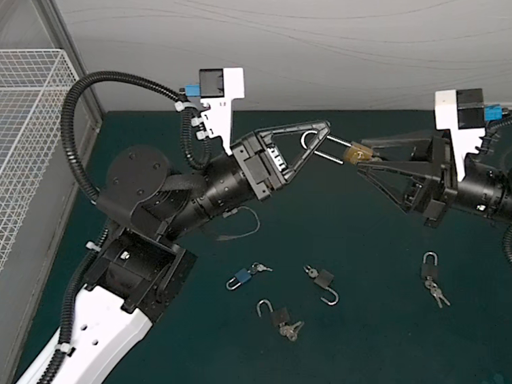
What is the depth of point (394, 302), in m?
0.925
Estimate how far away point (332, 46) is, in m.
1.127
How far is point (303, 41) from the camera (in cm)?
110.5
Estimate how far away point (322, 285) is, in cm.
94.2
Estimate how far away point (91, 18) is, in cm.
105.3
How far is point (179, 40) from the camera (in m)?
1.097
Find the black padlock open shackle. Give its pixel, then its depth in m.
(324, 278), 0.951 m
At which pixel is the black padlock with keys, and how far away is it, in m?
(281, 317), 0.903 m
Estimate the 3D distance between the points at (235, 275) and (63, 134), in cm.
58.8
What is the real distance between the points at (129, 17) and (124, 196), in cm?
74.0
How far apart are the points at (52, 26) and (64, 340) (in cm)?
81.0
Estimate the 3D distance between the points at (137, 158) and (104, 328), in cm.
15.7
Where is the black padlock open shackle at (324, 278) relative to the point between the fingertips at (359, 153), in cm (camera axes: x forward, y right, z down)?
39.6, -3.2, 23.4
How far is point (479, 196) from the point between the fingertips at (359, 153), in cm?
13.5
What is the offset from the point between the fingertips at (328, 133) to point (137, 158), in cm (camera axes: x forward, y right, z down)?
-9.6, -17.4, 2.7
